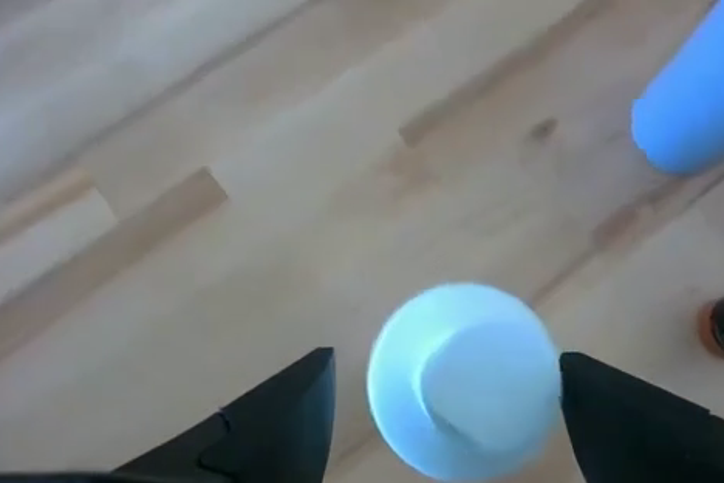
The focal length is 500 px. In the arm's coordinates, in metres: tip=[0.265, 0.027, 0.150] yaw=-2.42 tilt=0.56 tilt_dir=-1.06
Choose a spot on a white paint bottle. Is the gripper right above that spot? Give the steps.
White paint bottle: pixel (464, 380)
Going straight down, the gripper lands at: (449, 370)
Offset right in the picture ~ -0.001 m
Offset up in the picture ~ -0.002 m
Picture right, in the arm's axes = (cos(yaw), sin(yaw)) = (cos(-2.42), sin(-2.42)) = (-0.751, -0.661)
Picture up, in the arm's axes = (-sin(yaw), cos(yaw)) = (0.661, -0.751)
Move = offset right * picture right + offset up * picture up = -0.001 * (-0.751, -0.661) + (-0.002) * (0.661, -0.751) = (-0.001, 0.002) m
New position = tip + move = (0.265, 0.027) + (-0.001, 0.002) = (0.264, 0.029) m
Distance to move = sqrt((-0.001)**2 + 0.002**2) = 0.002 m
Lined up (within 0.02 m)? 0.002 < 0.02, so yes
